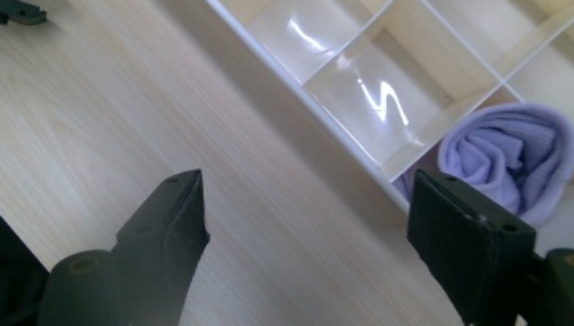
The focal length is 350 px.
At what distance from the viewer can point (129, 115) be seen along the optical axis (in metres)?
0.211

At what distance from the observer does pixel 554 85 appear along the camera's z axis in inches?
7.42

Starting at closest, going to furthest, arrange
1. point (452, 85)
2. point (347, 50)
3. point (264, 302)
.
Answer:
point (347, 50), point (452, 85), point (264, 302)

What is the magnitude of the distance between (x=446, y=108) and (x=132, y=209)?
0.194 m

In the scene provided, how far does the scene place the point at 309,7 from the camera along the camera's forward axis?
0.198m

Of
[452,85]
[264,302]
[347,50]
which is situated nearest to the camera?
[347,50]

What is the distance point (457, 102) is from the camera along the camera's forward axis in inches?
7.36

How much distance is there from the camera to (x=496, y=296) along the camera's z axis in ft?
0.228

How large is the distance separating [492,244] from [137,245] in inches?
2.72

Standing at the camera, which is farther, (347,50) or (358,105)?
(358,105)

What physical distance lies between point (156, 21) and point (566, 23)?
206 mm

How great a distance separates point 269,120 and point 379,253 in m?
0.100

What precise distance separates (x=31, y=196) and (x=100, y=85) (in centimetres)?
8.7

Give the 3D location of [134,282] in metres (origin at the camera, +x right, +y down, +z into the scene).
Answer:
(-0.030, 0.023, 0.066)

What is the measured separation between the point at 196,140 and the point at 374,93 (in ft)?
0.352

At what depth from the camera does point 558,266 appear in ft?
0.205

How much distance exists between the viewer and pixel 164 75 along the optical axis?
0.208 m

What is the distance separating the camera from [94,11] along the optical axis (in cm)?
21.1

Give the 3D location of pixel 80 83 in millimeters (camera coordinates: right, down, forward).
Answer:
(-130, -50, 213)

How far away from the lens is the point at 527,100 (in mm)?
190

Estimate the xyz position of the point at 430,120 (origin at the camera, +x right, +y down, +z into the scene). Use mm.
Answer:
(79, -24, 194)

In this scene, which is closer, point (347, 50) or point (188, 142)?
point (347, 50)
